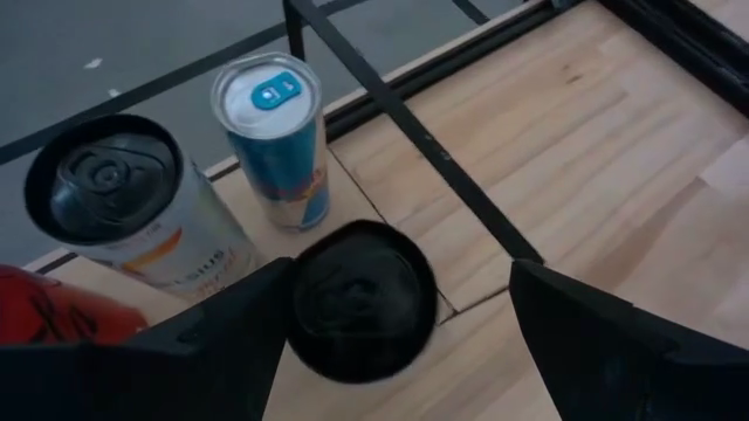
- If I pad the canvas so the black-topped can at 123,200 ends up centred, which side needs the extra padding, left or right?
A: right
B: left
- B
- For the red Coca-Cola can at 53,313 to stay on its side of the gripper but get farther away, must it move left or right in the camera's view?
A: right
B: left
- B
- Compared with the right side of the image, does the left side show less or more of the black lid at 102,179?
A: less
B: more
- B
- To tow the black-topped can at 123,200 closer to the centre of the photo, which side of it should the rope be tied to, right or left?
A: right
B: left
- A
